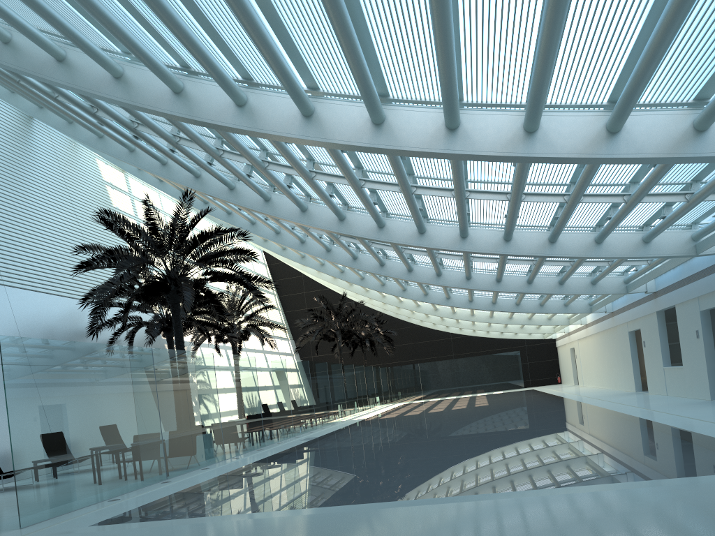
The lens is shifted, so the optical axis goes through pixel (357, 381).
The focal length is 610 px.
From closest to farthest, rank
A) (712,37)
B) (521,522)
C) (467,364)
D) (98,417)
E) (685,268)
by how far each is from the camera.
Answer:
(521,522)
(98,417)
(685,268)
(712,37)
(467,364)

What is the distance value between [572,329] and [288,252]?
17.5m

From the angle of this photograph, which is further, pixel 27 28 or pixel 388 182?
pixel 388 182

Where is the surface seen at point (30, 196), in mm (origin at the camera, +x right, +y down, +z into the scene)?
(-11268, -6367, 20968)

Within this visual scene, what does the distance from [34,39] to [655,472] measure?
9697mm

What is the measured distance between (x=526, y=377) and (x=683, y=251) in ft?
102

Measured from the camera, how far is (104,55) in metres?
8.08

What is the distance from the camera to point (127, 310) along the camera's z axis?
1678cm

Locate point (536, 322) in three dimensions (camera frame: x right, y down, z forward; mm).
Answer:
(9107, -3009, 30954)

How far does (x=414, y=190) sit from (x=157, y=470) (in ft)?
23.5

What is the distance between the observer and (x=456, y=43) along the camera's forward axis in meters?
6.36

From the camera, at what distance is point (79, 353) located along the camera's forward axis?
9.90 m

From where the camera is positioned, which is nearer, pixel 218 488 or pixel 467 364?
pixel 218 488

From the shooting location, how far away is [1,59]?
8904 mm

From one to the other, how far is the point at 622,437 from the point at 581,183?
4.38 m

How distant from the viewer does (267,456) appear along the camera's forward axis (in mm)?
15077

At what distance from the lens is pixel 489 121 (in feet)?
24.8

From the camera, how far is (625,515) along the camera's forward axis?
5166mm

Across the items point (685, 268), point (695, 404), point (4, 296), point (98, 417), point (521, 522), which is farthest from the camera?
point (4, 296)

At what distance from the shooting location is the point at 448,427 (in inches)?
679

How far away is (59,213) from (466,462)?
19.3 meters

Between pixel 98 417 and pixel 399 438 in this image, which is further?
pixel 399 438

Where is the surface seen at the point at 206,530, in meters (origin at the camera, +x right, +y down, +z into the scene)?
(-1.66, 1.63, 6.67)
